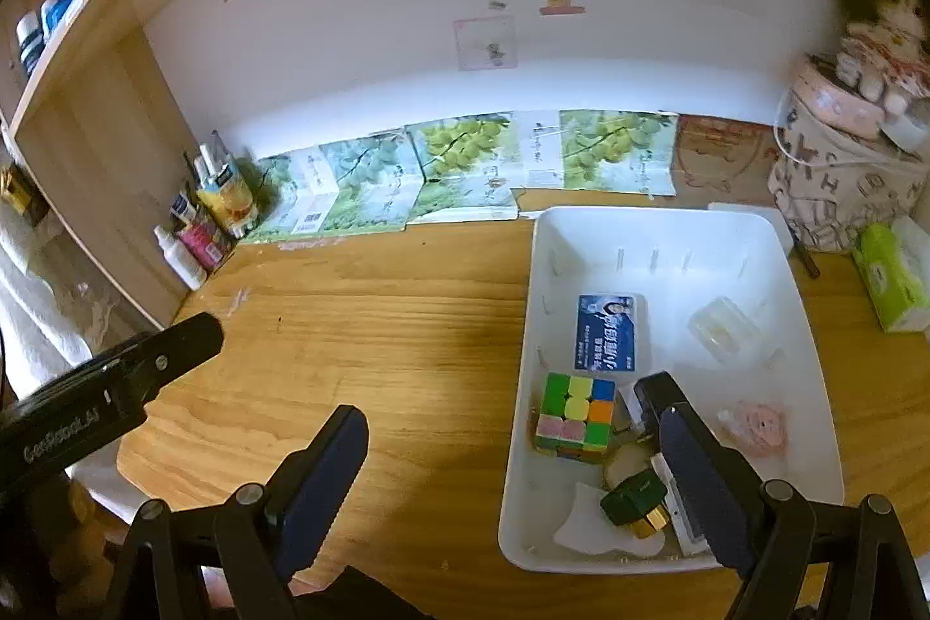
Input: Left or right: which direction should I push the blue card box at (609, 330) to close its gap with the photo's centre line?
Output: Left
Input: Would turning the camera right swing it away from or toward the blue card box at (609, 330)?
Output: Toward
